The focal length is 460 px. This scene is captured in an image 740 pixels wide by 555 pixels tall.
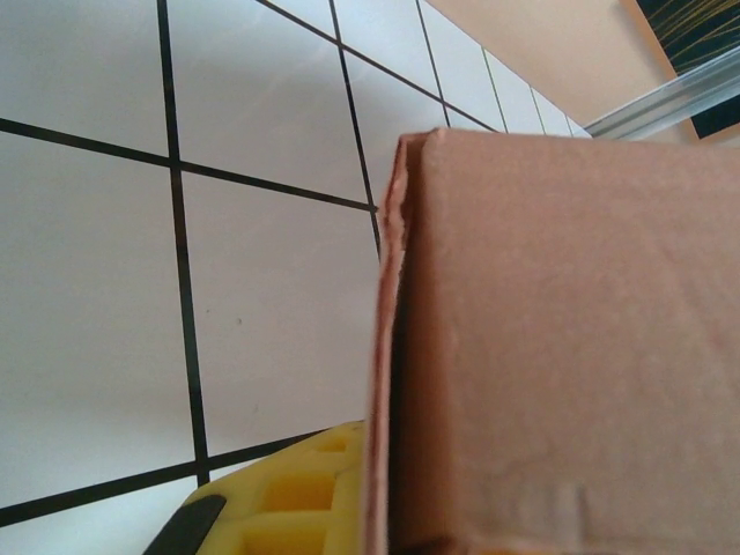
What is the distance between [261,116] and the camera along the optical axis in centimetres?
19.5

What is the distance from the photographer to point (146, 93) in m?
0.159

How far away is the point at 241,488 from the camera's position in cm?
6.6

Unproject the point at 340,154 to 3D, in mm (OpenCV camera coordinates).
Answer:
(-13, -62, 225)

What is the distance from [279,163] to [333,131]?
4.6 cm

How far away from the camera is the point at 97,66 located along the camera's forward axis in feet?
0.489

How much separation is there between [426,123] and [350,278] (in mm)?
146

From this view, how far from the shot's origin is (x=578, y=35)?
47.3 cm

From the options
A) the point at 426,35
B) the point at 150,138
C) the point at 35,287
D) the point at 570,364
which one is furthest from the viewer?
the point at 426,35

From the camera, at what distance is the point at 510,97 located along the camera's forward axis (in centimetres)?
43.2

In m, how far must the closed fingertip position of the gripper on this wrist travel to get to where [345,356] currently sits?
0.095

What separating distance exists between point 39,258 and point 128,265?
2.3 cm

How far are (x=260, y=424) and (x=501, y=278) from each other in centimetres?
11.5

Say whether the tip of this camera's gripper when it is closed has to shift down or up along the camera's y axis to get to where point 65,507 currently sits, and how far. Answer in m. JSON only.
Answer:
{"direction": "down", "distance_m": 0.021}

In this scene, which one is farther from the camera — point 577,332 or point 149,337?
point 149,337

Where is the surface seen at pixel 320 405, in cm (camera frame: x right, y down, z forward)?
(-1.8, 4.7, 17.2)

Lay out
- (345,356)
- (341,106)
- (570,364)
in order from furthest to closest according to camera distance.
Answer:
(341,106)
(345,356)
(570,364)

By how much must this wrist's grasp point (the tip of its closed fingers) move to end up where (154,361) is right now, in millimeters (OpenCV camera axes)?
(-65, -10, 41)

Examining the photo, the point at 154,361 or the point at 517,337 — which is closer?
the point at 517,337

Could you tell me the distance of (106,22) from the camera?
0.512ft

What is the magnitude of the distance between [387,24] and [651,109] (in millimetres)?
493

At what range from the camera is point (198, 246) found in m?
0.156

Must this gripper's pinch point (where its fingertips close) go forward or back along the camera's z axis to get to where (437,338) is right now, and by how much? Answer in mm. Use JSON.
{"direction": "back", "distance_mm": 35}

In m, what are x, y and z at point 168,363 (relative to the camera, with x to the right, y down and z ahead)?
(-0.060, 0.025, 0.137)

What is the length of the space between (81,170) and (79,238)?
0.022 m

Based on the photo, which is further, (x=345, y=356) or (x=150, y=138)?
(x=345, y=356)

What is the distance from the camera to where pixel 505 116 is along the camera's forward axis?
40.9cm
